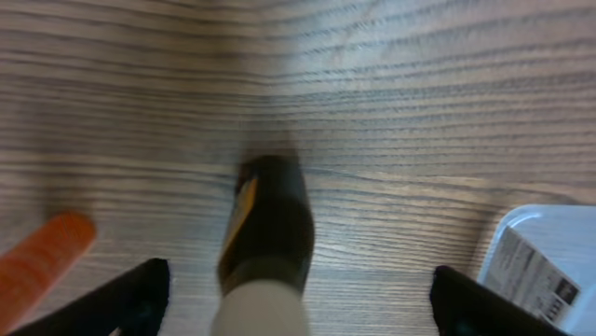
What is the depth gap between the gripper fingertips and the orange tube located at (40, 259), along the approach direction only?
[A] 6.9cm
[B] 12.0cm
[C] 4.0cm
[D] 20.9cm
Answer: [C]
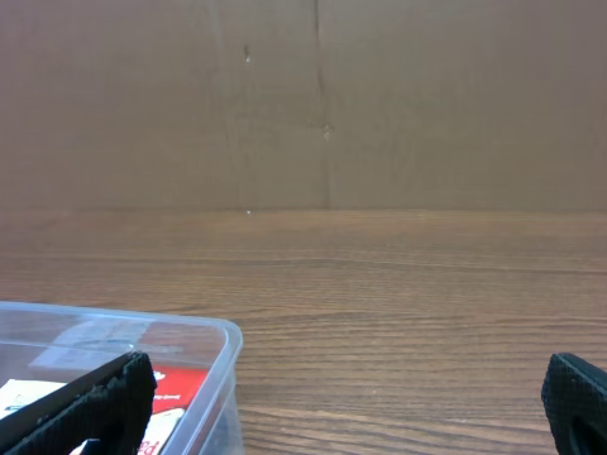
What is the depth gap between the gripper fingertips and the container located at (10, 340), along the approach direction only?
[A] 15.9cm
[B] 9.6cm
Answer: [A]
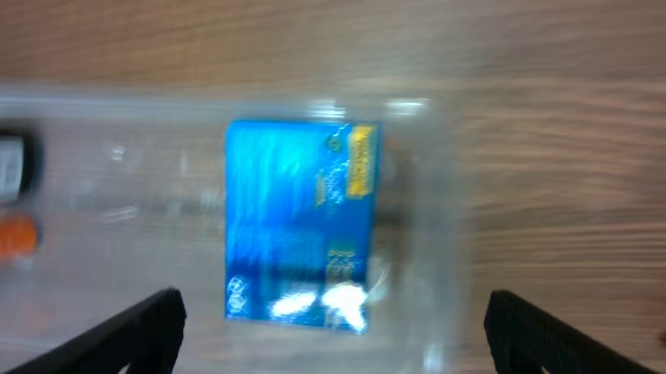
What is the depth gap between the gripper fingertips and the blue packet located at (302, 164), along the approach direction only?
[A] 8.4cm
[B] 4.2cm
[C] 17.0cm
Answer: [A]
